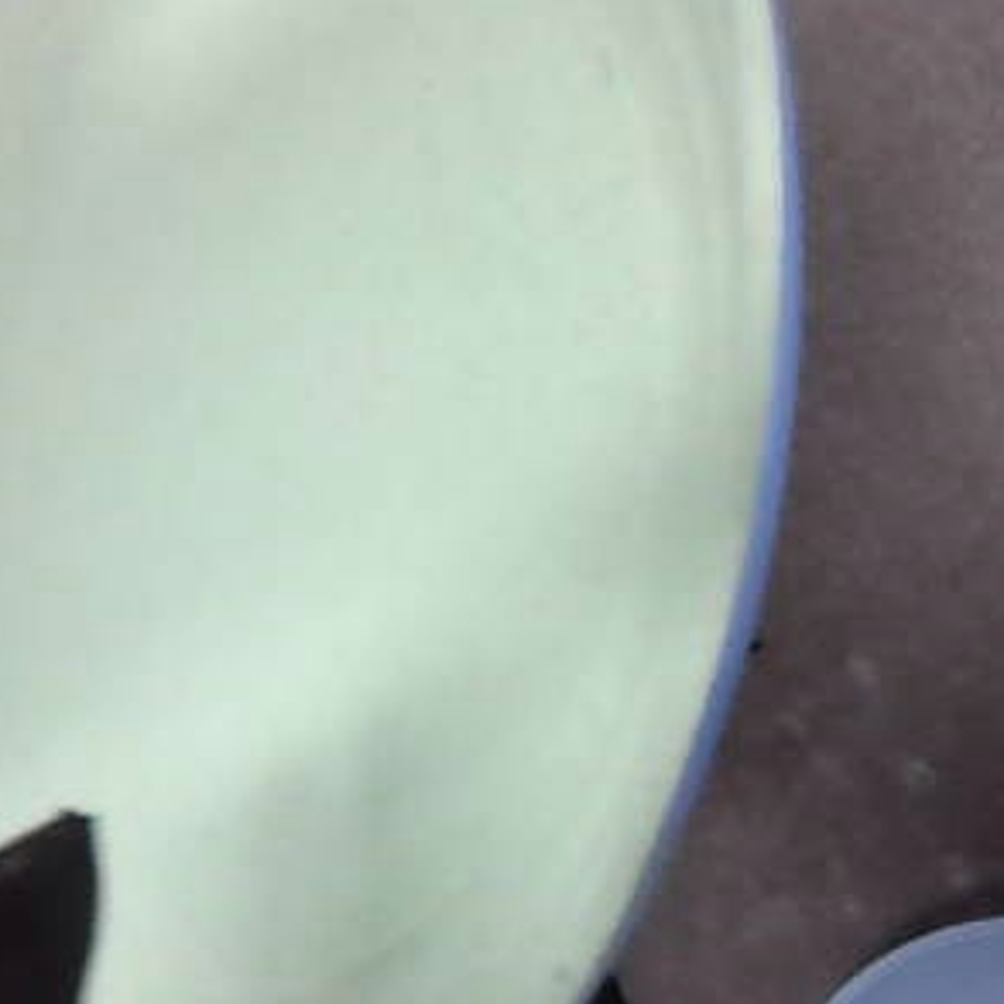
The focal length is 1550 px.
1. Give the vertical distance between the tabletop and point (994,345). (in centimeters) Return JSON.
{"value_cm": 0.0}
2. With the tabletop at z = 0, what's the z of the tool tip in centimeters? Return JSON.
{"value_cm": 18.9}
